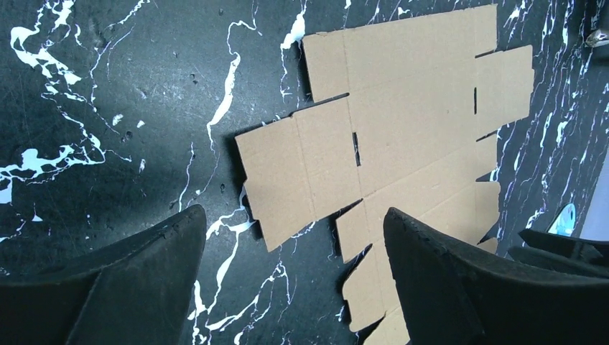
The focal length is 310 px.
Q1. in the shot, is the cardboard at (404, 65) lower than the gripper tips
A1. no

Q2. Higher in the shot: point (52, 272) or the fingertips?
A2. the fingertips

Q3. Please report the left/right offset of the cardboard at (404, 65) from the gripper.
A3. right 9.6 cm

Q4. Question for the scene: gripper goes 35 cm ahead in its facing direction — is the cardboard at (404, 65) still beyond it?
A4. no

